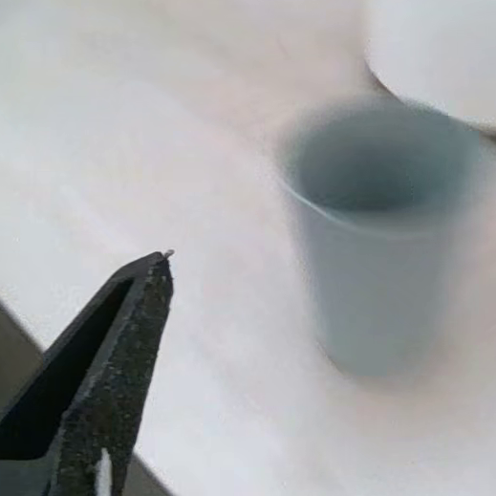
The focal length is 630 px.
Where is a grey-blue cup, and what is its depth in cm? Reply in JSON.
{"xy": [383, 161], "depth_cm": 27.4}
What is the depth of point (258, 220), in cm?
39.8
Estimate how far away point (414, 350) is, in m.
0.295
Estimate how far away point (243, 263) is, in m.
0.370
